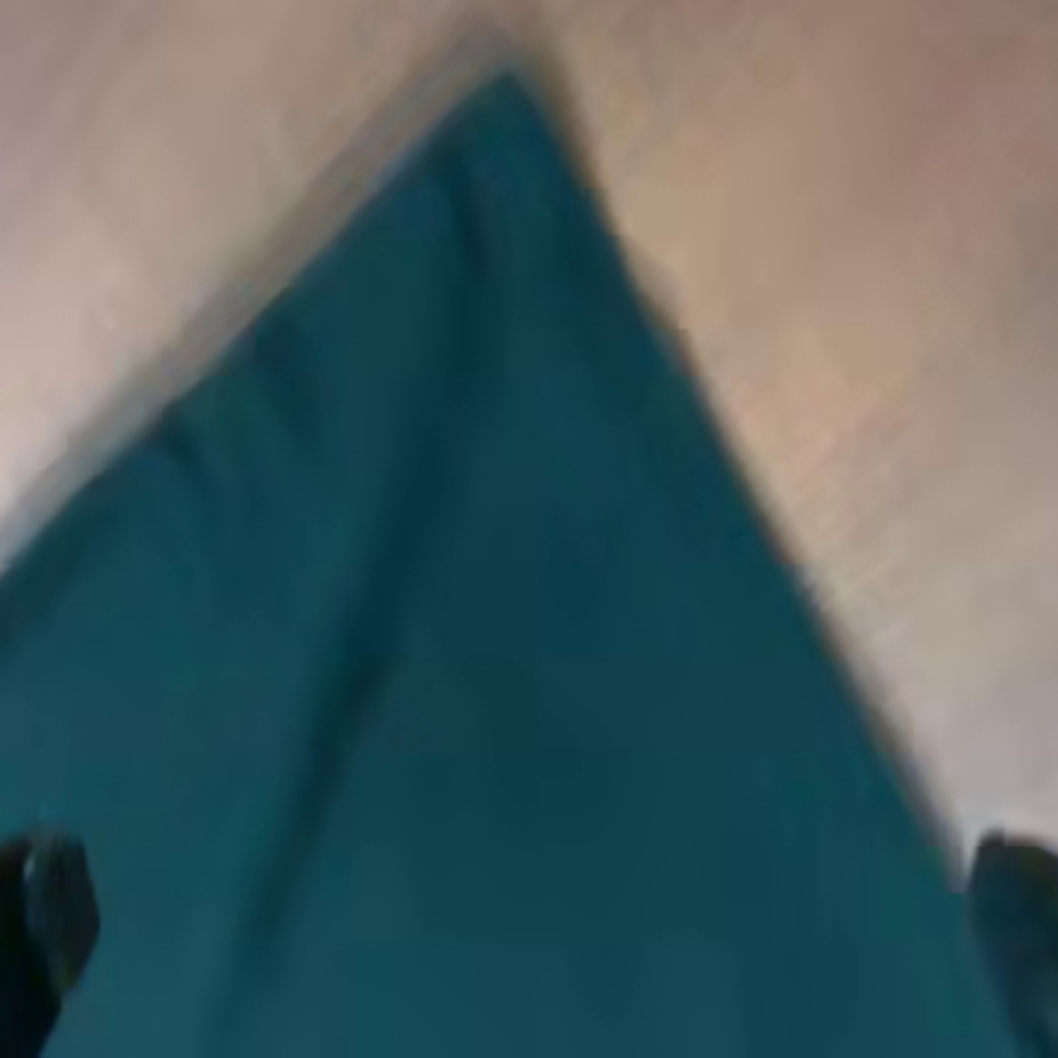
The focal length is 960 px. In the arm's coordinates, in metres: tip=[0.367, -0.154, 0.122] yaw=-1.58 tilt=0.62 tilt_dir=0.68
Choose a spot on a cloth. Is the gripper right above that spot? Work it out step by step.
Cloth: pixel (404, 680)
Spot straight below the gripper: (774, 697)
Offset right in the image ≈ -0.100 m
Offset up in the image ≈ -0.003 m
Image right, in the arm's axes = (cos(yaw), sin(yaw)) = (cos(-1.58), sin(-1.58)) = (-0.009, -1.000)
Image up, in the arm's axes = (-sin(yaw), cos(yaw)) = (1.000, -0.009)
Move = offset right * image right + offset up * image up = -0.100 * (-0.009, -1.000) + (-0.003) * (1.000, -0.009) = (-0.002, 0.100) m
New position = tip + move = (0.367, -0.154) + (-0.002, 0.100) = (0.365, -0.054) m
Length of the move = sqrt((-0.002)^2 + 0.100^2) = 0.100 m
Lined up (within 0.02 m)? 0.100 >= 0.02, so no
